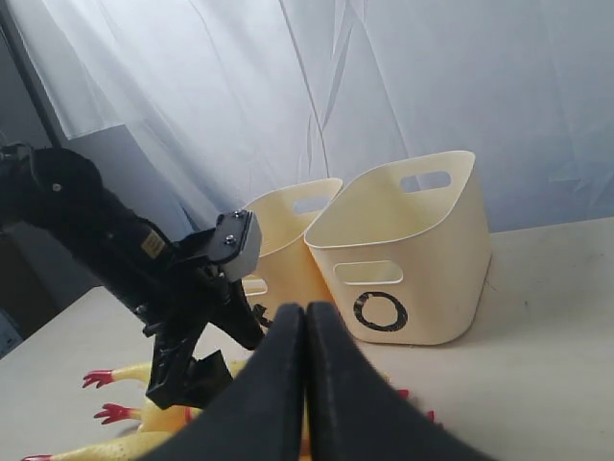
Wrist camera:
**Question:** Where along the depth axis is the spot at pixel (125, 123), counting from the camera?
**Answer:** About 117.2 centimeters.

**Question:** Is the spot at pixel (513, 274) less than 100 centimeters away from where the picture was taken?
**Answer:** Yes.

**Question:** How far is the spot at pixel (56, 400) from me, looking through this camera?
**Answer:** About 73.6 centimeters.

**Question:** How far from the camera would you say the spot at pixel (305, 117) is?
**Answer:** About 92.0 centimeters.

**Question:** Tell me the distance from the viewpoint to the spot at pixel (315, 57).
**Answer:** About 85.5 centimeters.

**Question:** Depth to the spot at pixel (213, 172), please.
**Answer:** About 110.8 centimeters.

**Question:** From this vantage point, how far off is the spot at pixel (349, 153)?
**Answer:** About 91.2 centimeters.

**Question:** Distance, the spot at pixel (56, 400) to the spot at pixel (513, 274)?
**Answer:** About 69.4 centimeters.

